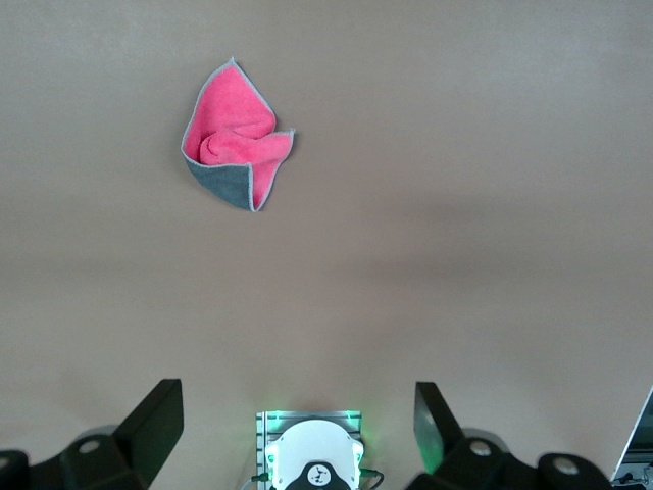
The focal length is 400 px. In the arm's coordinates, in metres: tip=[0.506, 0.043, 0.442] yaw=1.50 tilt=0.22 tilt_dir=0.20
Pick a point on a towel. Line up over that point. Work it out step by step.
Towel: pixel (235, 152)
Going straight down, the gripper lands at: (299, 190)
Gap right in the image ≈ -0.082 m
Gap up in the image ≈ 0.060 m
Image right, in the arm's axes = (cos(yaw), sin(yaw)) = (cos(1.50), sin(1.50)) = (0.071, 0.997)
Image up, in the arm's axes = (-sin(yaw), cos(yaw)) = (-0.997, 0.071)
Move = gap right × image right + gap up × image up = -0.082 × (0.071, 0.997) + 0.060 × (-0.997, 0.071) = (-0.066, -0.077) m
New position = tip + move = (0.506, 0.043) + (-0.066, -0.077) = (0.440, -0.034) m
Length of the move = √((-0.066)² + (-0.077)²) = 0.101 m
Lined up before the move (within 0.02 m)? 0.101 ≥ 0.02, so no
